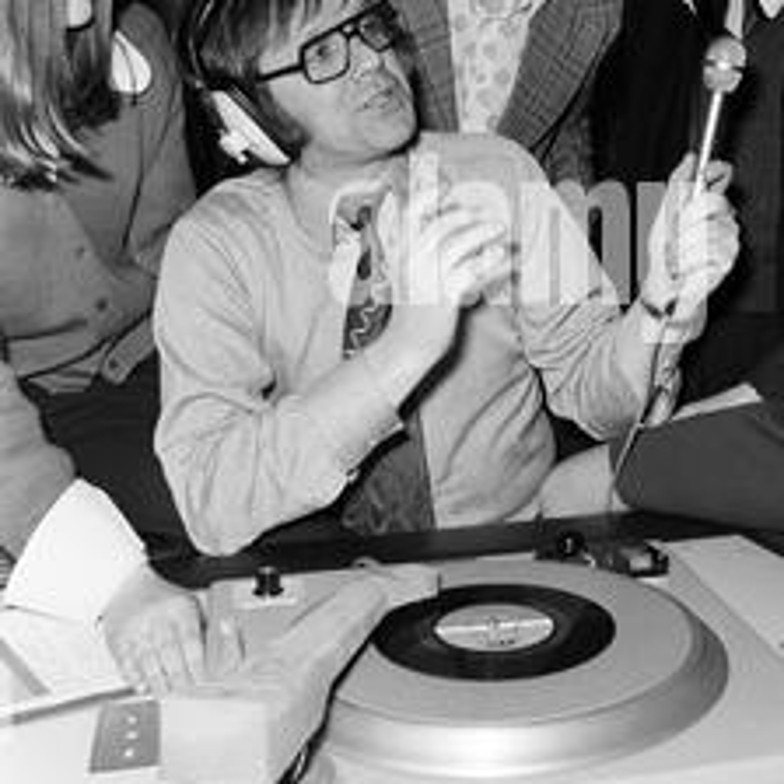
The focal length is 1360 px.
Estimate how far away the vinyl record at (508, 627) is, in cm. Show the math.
Edge pixels: (375, 632), (615, 632)
Real span ≈ 15.4 cm
Span in pixels = 615 − 375 = 240 px
Depth = focal length × real span / span in pixels = 1360 × 15.4 / 240 = 87.3 cm
